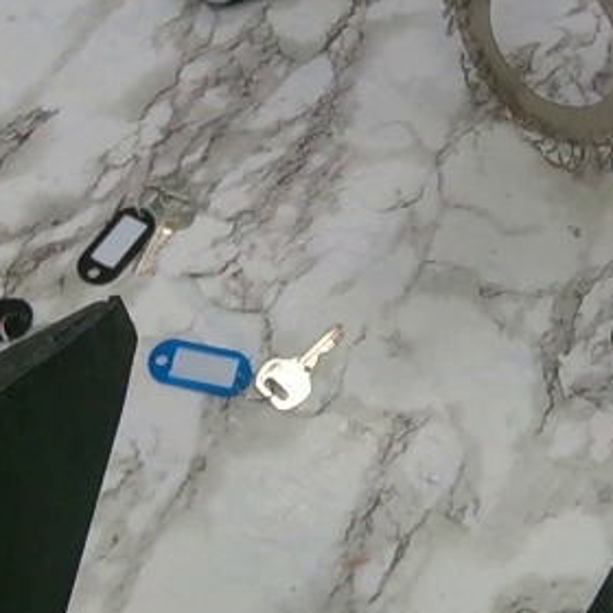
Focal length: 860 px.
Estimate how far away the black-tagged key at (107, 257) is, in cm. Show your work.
Actual size ≈ 4.8 cm
Endpoints: (87, 284), (146, 210)
Size in pixels = √((146 − 87)² + (284 − 210)²) = 95 px
Distance = focal length × actual size / size in pixels = 860 × 4.8 / 95 = 43.5 cm
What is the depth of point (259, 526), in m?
0.368
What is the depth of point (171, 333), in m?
0.414
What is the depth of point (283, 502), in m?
0.376
